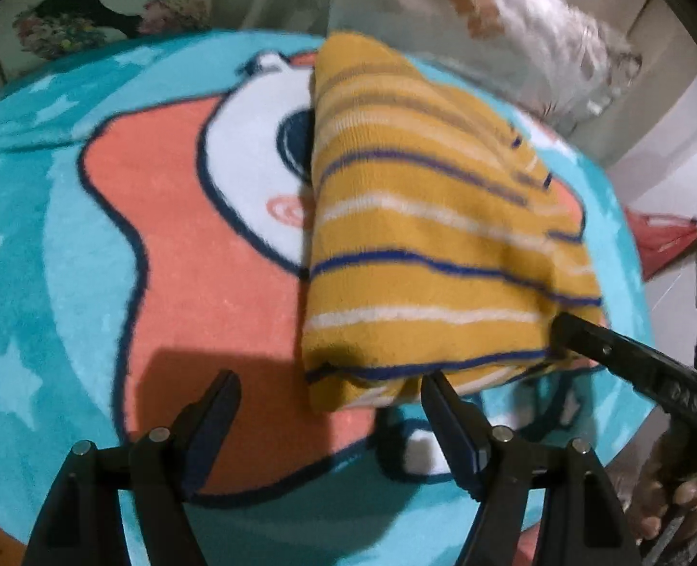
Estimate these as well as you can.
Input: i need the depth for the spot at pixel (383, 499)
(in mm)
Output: 124
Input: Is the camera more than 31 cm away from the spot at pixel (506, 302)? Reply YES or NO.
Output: NO.
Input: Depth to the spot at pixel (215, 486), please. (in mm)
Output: 103
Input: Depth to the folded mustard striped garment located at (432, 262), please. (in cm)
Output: 11
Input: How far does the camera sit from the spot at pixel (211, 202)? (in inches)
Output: 6
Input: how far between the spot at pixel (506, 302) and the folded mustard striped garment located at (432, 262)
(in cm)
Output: 5
